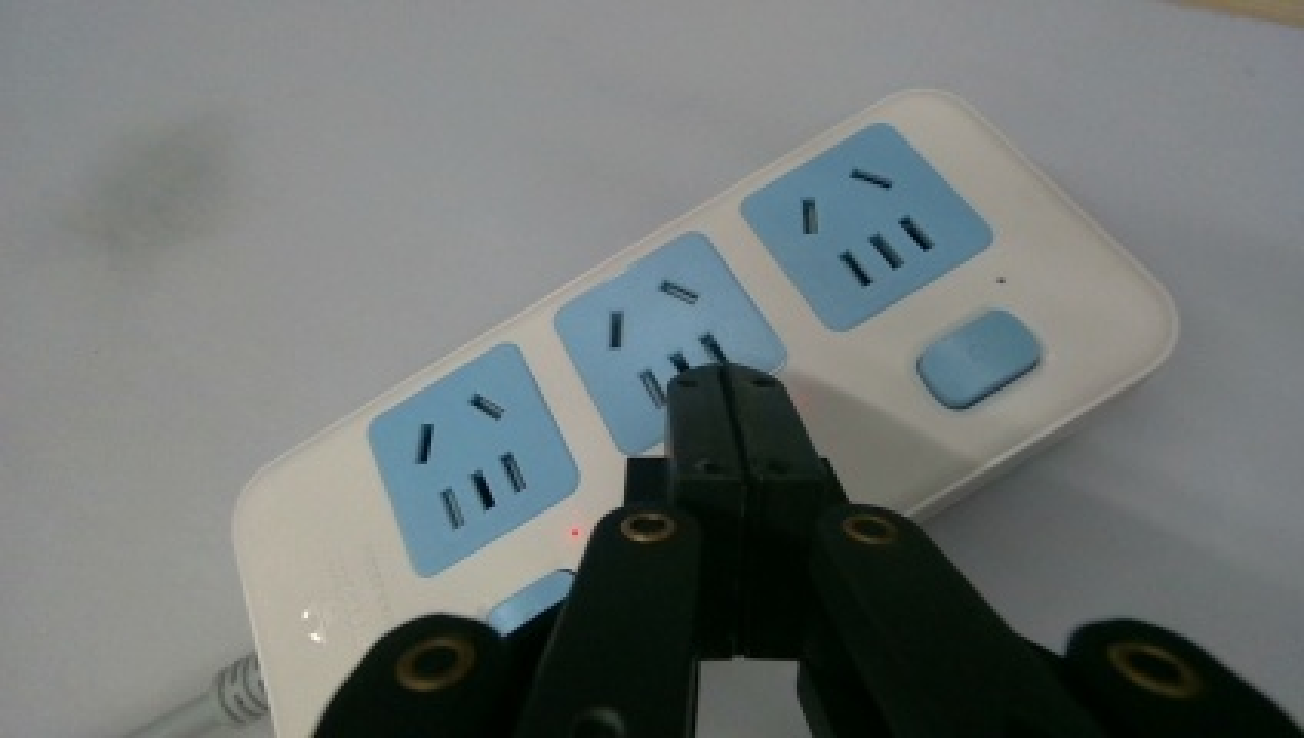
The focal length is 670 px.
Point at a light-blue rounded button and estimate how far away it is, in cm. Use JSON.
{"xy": [979, 358], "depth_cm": 10.8}
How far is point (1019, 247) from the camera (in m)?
0.11
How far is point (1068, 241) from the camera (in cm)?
11.2
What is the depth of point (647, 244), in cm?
13.0
